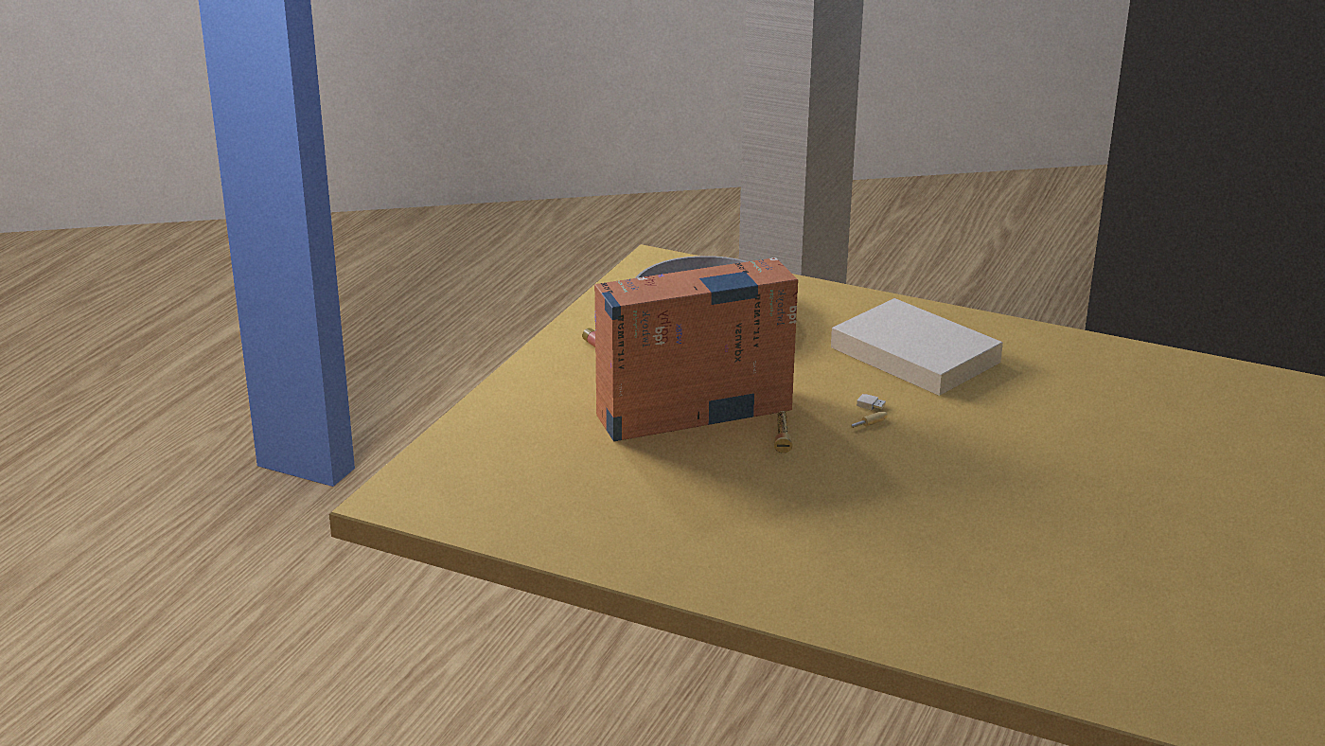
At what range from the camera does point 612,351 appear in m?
1.714

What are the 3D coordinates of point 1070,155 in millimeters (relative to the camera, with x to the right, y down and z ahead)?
(1166, -620, 4873)

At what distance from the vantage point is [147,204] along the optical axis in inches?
176.04

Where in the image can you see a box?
(916, 346)

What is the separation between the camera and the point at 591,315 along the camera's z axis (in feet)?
6.634

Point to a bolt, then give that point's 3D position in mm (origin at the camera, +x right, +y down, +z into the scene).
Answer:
[783, 435], at (123, 64, 1740)

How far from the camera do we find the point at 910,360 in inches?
73.61

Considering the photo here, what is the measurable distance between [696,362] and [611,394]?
93mm

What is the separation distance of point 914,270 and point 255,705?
212.7cm

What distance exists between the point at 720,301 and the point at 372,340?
7.545ft

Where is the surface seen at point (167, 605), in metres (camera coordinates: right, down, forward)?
(-0.873, 0.410, 3.013)

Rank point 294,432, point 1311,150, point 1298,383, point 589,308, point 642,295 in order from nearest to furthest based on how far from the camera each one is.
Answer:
point 642,295, point 1298,383, point 589,308, point 1311,150, point 294,432

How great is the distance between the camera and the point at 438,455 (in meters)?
1.739

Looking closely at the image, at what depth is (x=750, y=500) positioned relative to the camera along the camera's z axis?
5.472ft

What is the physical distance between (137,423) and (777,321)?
2186 mm

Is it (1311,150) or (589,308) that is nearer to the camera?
(589,308)

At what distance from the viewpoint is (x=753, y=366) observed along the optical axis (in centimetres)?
178.1

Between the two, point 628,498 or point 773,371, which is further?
point 773,371

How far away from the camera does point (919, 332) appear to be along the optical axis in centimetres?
192.8
